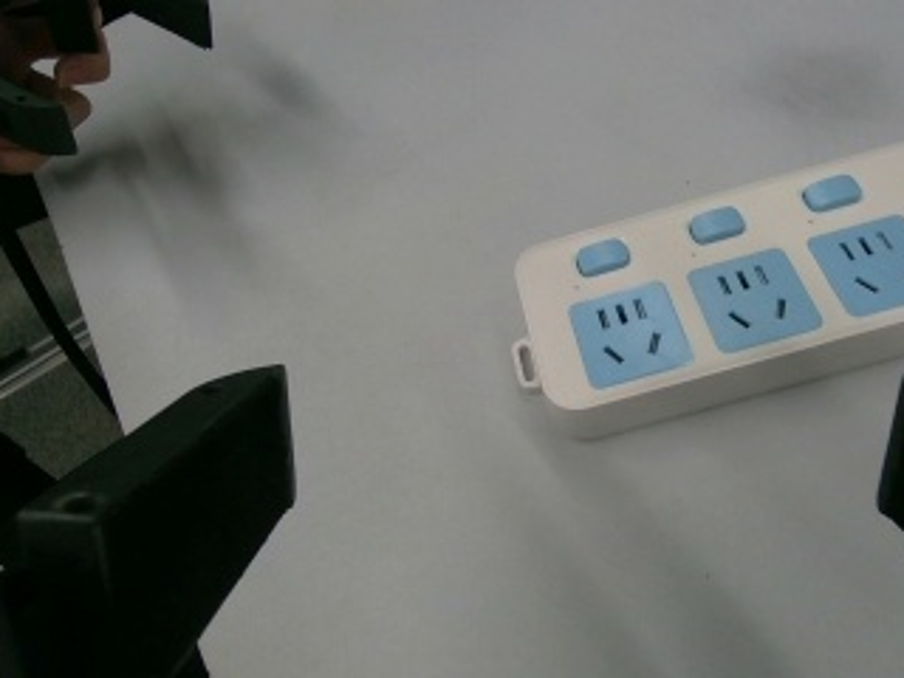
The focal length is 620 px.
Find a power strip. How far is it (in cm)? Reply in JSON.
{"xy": [837, 266], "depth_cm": 20.1}
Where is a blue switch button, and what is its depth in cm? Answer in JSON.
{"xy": [716, 224], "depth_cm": 21.7}
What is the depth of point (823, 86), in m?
0.283
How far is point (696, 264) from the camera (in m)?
0.212
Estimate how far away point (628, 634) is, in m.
0.184
